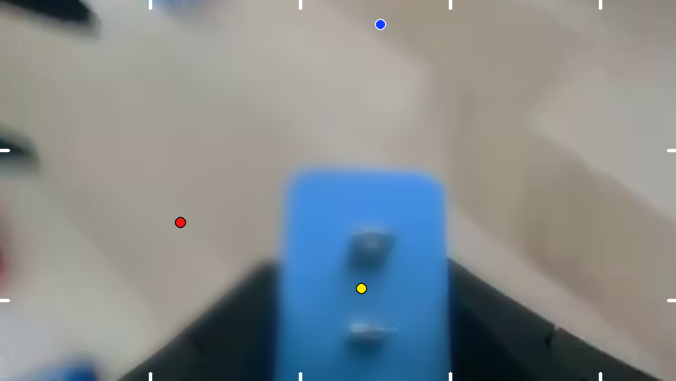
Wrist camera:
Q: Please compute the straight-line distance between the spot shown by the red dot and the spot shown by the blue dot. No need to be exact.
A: approximately 15 cm
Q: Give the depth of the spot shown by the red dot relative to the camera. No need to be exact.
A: approximately 30 cm
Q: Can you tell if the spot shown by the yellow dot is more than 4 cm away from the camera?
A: yes
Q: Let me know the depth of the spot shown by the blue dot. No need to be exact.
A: approximately 28 cm
